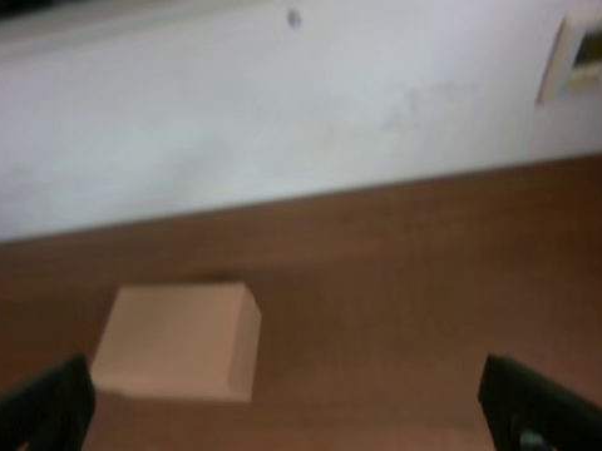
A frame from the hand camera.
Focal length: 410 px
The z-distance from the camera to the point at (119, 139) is 658 millimeters.
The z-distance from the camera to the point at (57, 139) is 653 millimeters.
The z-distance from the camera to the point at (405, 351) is 576 millimeters.
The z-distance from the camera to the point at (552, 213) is 667 millimeters.
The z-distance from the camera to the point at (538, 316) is 572 millimeters.
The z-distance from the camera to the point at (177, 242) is 773 millimeters.
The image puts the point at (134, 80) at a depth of 573 millimeters.
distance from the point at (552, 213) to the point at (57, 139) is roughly 818 millimeters
